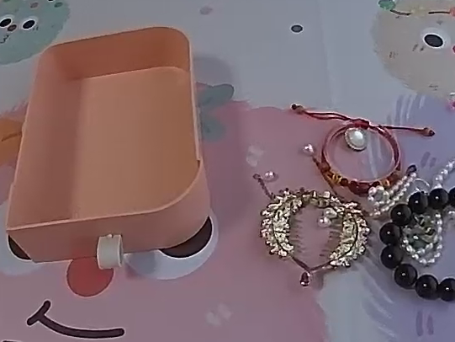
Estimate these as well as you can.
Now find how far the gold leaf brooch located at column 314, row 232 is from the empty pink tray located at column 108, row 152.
17.0 cm.

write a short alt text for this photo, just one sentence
a peach-coloured tray sits beside some jewellery on a cloth printed with cartoon faces.

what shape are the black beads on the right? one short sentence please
the black beads are round.

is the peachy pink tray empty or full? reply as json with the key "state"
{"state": "empty"}

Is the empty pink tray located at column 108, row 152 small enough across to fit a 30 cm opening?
Yes.

